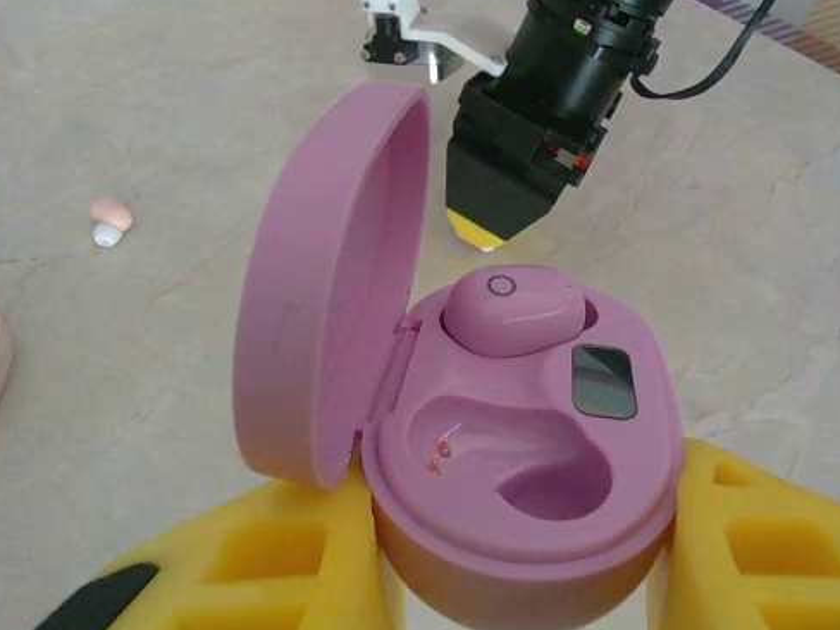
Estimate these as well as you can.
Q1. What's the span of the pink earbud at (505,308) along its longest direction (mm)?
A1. ~20 mm.

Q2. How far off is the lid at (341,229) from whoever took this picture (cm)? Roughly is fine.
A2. ~6 cm.

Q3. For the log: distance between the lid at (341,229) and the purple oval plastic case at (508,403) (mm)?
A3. ~37 mm.

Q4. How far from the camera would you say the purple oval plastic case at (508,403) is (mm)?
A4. ~85 mm.

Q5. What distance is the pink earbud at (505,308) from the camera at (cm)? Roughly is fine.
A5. ~9 cm.

